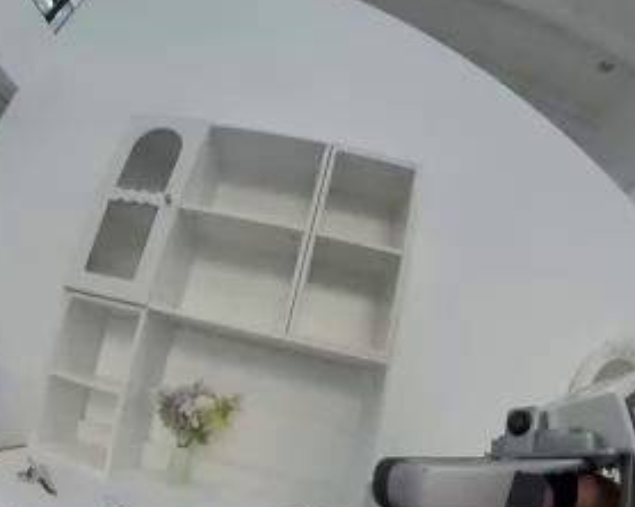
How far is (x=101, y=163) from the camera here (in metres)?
1.429

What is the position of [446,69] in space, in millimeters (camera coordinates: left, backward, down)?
(-664, -1763, -991)

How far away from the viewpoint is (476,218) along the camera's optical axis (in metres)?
1.412

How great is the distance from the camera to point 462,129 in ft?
5.245

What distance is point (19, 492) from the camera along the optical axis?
0.475 m

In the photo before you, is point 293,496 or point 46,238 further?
point 46,238

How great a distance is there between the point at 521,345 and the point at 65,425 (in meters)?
1.707

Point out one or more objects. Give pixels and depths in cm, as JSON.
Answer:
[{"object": "desk", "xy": [42, 499], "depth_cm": 48.9}]

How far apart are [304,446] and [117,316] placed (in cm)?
82.6

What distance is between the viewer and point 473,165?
1.518m

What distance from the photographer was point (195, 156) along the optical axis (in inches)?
43.39

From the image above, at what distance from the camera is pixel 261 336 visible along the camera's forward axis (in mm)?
947

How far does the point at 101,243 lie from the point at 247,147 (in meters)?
0.591

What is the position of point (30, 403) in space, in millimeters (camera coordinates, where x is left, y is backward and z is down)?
(1115, -1000, 507)

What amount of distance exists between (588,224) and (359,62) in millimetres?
1345

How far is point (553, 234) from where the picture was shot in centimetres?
142.6

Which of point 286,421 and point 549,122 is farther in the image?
point 549,122
